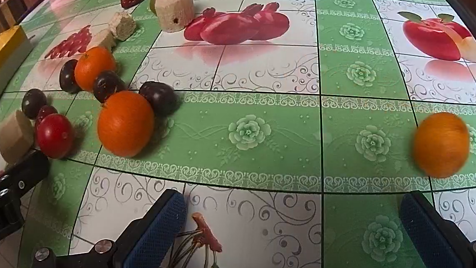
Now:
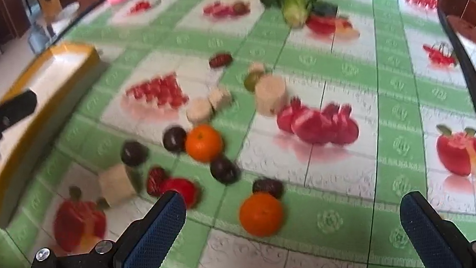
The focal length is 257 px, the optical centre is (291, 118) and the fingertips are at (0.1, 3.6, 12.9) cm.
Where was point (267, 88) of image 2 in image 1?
out of view
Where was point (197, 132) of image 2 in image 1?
[85, 56]
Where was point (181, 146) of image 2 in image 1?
[72, 78]
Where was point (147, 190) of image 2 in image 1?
[36, 137]
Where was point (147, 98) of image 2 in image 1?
[60, 54]
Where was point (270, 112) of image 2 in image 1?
[174, 23]
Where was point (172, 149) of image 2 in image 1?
[68, 88]
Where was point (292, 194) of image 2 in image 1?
[193, 104]
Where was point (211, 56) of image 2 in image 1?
out of view
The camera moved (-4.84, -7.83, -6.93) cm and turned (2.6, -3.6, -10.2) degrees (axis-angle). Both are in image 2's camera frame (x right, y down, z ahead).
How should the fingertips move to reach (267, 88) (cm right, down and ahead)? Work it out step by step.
Match in image 1: out of view, so can't triangulate
Estimated depth ~ 25.8 cm
Right of the camera = (x - centre x) * depth / focal length = (267 - 291) * 25.8 / 257 = -2.4 cm
Down from the camera = (y - centre y) * depth / focal length = (88 - 118) * 25.8 / 257 = -3.0 cm
From the fingertips = (right, down, depth) - fingertips = (-2.4, -3.0, 25.8) - (0.1, 3.6, 12.9) = (-2.5, -6.6, 12.9) cm
Between the fingers? no
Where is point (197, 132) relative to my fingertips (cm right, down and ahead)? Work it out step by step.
Match in image 1: (85, 56)
Lens distortion: too large to triangulate
Estimated depth ~ 22.0 cm
Right of the camera ~ -8.4 cm
Down from the camera ~ 1.3 cm
From the fingertips = (right, down, depth) - fingertips = (-8.4, 1.3, 22.0) - (0.1, 3.6, 12.9) = (-8.5, -2.3, 9.1) cm
Between the fingers? no
